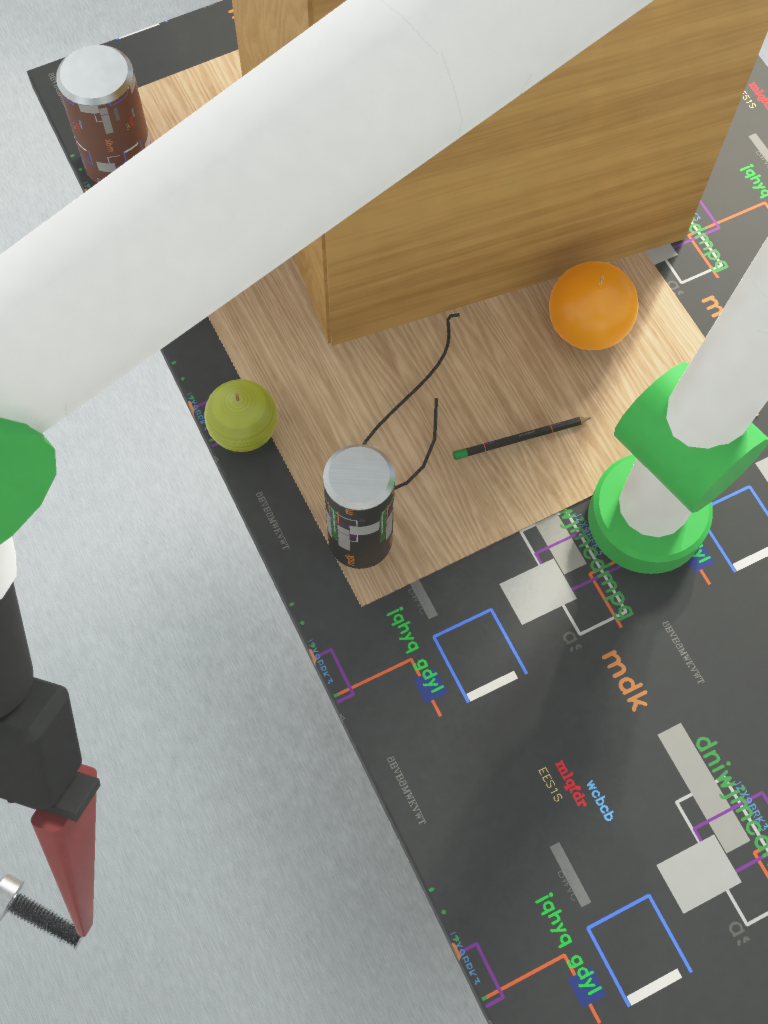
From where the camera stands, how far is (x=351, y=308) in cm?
106.2

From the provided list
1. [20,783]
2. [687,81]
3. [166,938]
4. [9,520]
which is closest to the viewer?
[9,520]

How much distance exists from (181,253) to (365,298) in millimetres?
664

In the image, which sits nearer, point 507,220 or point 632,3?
point 632,3

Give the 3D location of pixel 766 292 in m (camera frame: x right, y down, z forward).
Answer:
(0.225, -0.129, 0.733)

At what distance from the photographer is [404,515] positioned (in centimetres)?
104.6

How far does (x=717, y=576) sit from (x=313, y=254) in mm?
426

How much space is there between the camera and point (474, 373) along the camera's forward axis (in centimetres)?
109.8

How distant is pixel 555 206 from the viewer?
102.9 centimetres

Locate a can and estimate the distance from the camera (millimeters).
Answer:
(102, 108), 1065 millimeters

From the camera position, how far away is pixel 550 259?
1.104 m

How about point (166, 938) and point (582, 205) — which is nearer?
point (582, 205)

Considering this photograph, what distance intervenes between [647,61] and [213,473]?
1172 mm

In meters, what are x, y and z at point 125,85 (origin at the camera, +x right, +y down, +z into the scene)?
(-0.221, -0.364, 1.066)

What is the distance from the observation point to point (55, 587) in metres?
1.871

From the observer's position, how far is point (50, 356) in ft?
1.341

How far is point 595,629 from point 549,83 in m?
0.422

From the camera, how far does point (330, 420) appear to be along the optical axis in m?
1.079
